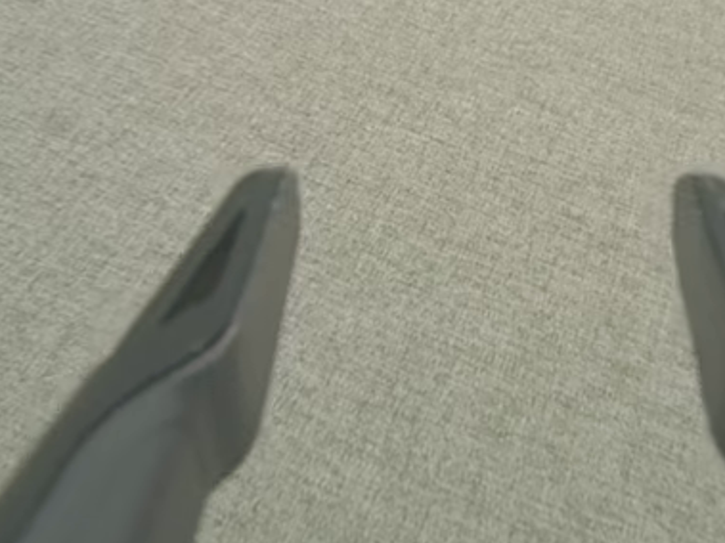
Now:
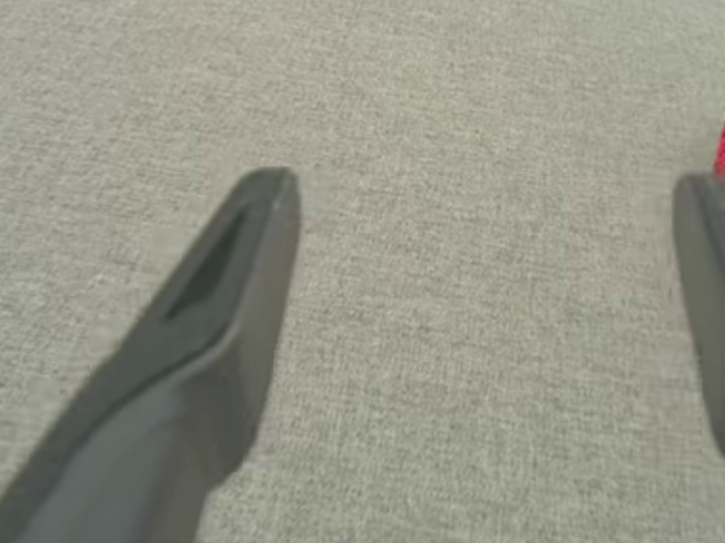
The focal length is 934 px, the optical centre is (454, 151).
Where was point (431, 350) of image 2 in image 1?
out of view
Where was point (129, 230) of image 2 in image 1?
[537, 78]
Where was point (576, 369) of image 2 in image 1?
out of view
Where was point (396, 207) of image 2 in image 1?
out of view
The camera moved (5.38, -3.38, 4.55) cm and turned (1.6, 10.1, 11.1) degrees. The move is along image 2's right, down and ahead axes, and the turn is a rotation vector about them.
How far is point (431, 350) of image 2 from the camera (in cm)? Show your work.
In image 1: out of view, so can't triangulate
Depth ≈ 21.9 cm
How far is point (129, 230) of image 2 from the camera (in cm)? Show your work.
In image 1: (537, 78)
Lens distortion: small
Corrected for the turn = (537, 78) rotated by (-1.6, -10.1, -11.1) degrees = (360, 105)
Shift in x = 360 - 129 = 231 px
Pixels from centre = 360 - 454 = -94 px
Depth = (focal length * move right - pixels from centre * move ahead) / shift = (934 * 5.38 - (-94) * 4.55) / 231 = (5024.92 - (-427.7)) / 231 = 5452.62 / 231 = 23.6 cm
